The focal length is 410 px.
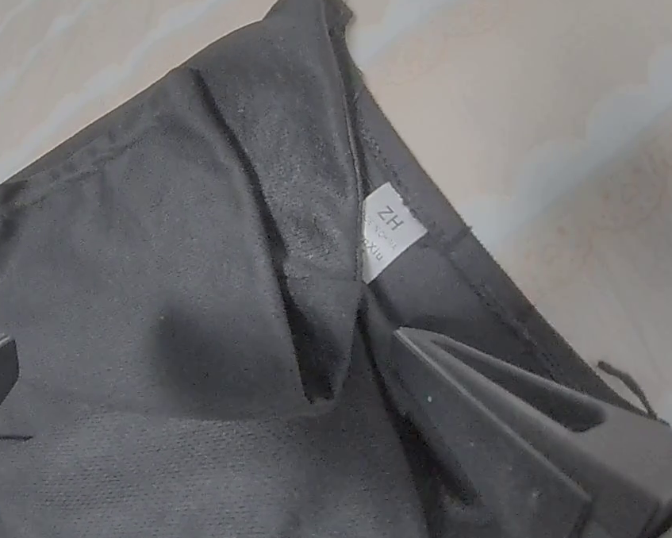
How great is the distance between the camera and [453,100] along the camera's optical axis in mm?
131

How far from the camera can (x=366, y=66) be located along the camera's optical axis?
0.458 ft

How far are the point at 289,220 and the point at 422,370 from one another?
2.34 inches

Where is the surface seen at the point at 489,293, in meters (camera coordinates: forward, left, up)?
(0.121, -0.043, -0.008)

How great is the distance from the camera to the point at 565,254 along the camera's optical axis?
0.120 m

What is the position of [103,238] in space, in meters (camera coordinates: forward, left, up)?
(0.146, 0.090, 0.008)

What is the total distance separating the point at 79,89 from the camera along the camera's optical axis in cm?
17.3

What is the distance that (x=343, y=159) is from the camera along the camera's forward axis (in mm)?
130

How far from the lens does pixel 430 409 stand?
96 millimetres

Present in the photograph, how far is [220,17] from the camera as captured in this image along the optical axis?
0.156m

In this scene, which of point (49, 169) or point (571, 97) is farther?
point (49, 169)

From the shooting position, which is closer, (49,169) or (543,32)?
(543,32)

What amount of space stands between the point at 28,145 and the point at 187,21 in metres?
0.116

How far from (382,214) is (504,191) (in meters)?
0.037

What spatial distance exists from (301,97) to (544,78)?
8.1 centimetres

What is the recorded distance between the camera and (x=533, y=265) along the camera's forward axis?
0.399 feet

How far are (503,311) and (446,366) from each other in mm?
39

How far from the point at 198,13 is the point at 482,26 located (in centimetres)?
12.6

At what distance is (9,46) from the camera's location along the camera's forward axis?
20.3cm

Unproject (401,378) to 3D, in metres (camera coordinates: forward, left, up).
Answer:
(0.108, -0.016, -0.027)

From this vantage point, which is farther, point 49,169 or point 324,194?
point 49,169
